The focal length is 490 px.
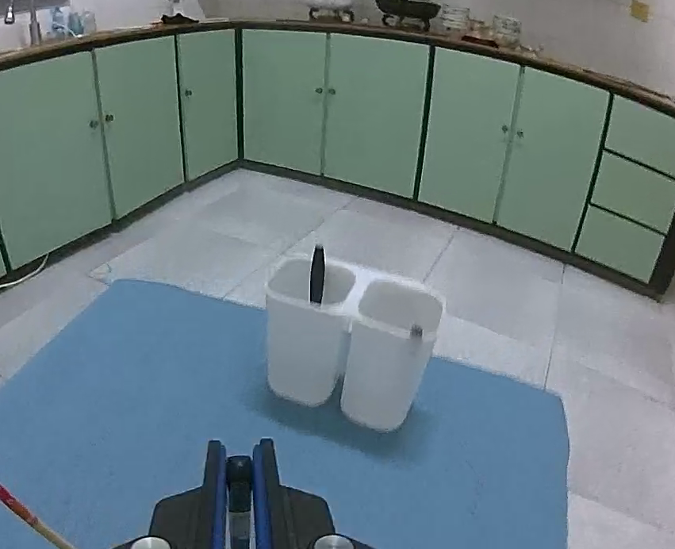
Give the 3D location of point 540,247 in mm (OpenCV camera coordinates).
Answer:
(887, -131, 1989)

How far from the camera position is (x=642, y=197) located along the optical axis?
166.8 cm

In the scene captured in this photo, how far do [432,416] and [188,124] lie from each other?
191.9 cm

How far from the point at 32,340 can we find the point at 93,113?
33.54 inches

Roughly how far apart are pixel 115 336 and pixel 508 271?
1610 mm

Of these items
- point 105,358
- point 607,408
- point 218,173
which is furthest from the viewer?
point 218,173

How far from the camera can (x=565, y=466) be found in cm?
42.6

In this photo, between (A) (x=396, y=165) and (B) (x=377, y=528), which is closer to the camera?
(B) (x=377, y=528)

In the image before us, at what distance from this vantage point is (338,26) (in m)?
1.943

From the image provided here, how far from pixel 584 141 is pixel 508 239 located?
0.559 m

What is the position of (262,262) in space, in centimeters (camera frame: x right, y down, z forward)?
(-25.9, -4.3, 169.0)

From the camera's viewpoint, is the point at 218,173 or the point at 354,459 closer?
the point at 354,459

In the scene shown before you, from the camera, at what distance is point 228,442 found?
16.13 inches

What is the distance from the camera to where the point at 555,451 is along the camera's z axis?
44.1 centimetres

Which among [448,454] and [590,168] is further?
[590,168]

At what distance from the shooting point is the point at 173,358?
0.497m

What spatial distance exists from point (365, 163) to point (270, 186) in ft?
1.526

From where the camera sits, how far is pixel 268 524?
0.083 metres

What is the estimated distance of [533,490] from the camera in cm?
39.8

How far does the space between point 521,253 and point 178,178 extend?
1525 mm

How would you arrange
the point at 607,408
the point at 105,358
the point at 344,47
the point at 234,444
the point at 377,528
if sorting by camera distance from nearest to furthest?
1. the point at 377,528
2. the point at 234,444
3. the point at 105,358
4. the point at 607,408
5. the point at 344,47

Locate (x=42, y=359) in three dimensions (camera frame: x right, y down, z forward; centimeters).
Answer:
(-32.7, 9.1, 46.6)

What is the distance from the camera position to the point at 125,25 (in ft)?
6.892
